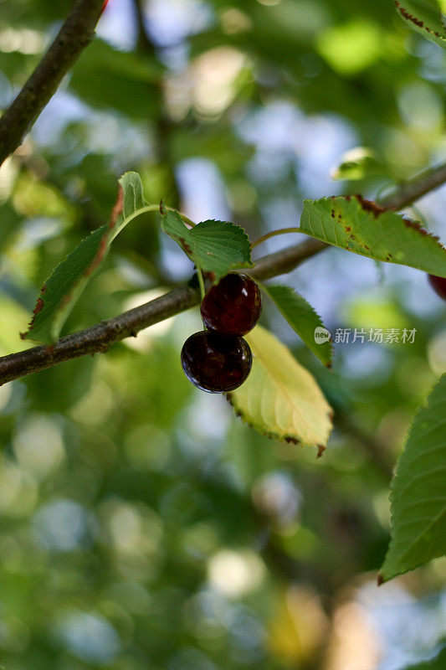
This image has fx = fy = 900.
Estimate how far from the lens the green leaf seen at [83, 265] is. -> I'd say 22.9 centimeters.
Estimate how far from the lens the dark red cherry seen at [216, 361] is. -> I'd say 27.5 centimeters.
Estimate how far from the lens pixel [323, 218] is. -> I'd say 24.1 centimeters.
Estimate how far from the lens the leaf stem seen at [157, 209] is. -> I'd say 25.9 centimeters.
